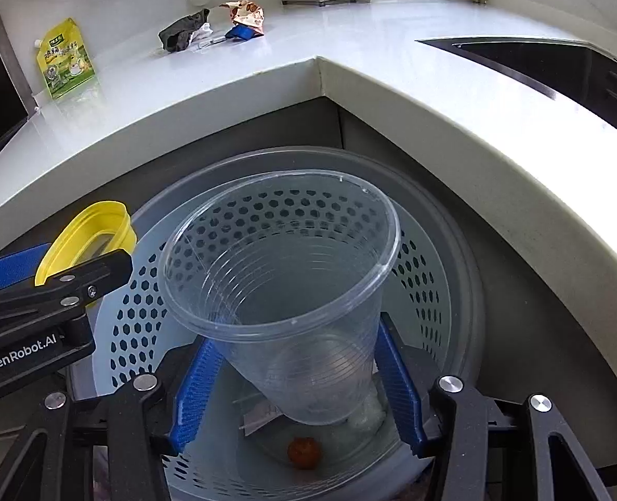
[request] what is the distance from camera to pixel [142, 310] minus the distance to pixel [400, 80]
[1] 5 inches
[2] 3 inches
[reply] 2
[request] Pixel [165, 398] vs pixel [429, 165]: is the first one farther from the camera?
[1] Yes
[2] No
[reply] 2
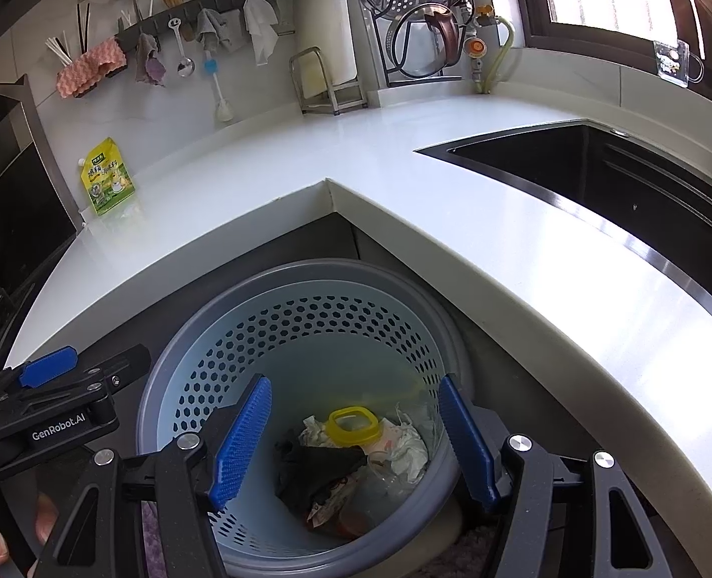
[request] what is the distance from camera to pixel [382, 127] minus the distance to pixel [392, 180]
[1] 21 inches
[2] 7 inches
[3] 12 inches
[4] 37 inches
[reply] 2
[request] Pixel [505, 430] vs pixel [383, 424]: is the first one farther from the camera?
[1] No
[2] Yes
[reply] 1
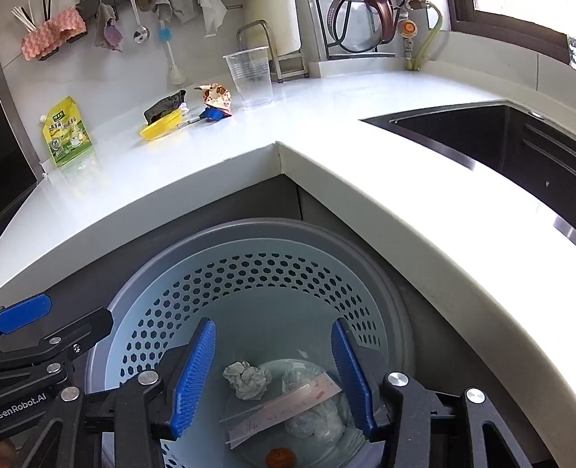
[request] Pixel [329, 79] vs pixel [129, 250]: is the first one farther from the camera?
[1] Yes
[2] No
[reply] 1
